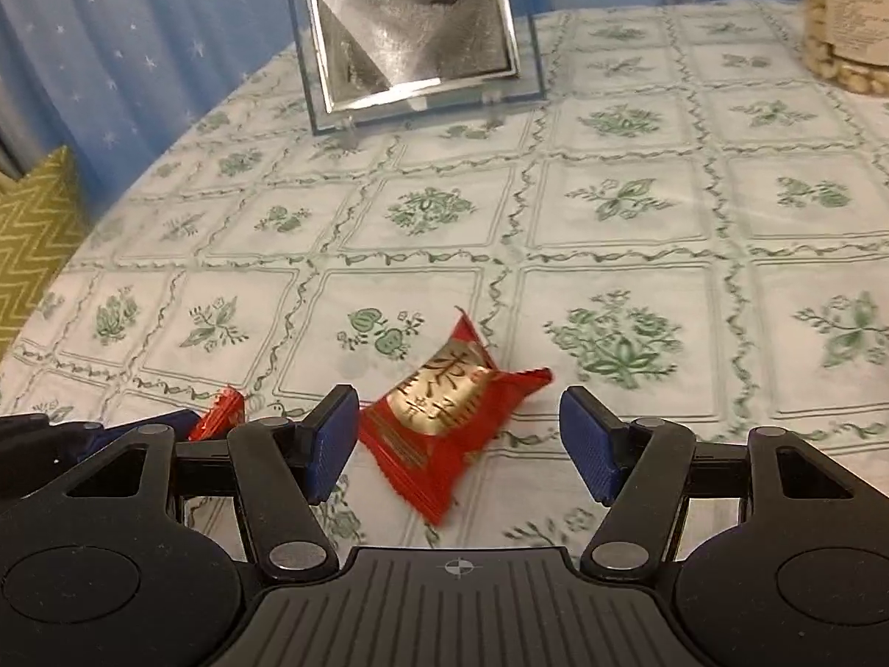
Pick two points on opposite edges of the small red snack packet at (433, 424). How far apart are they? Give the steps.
Actual size ~ 5.4 cm
Edge pixels: (389, 481), (488, 354)
Size in the image = sqrt((488 - 389)**2 + (481 - 354)**2) = 161 px
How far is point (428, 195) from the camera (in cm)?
30.9
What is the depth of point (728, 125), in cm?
29.0
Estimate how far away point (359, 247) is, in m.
0.288
